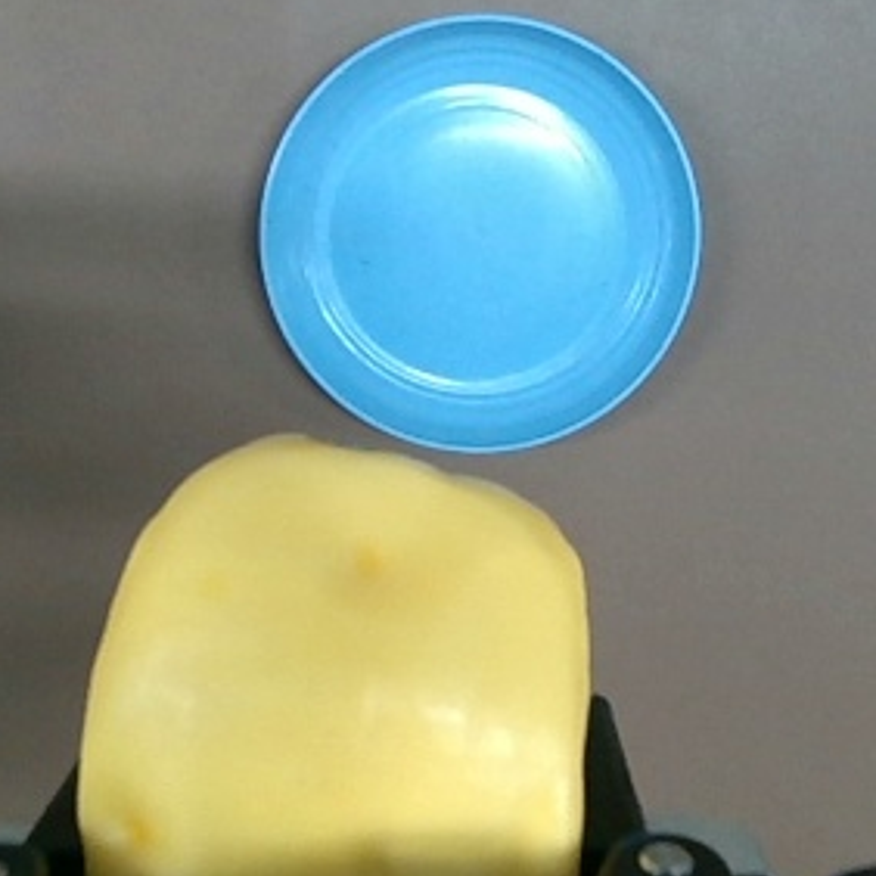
The light-blue plate: how wide?
about 0.199 metres
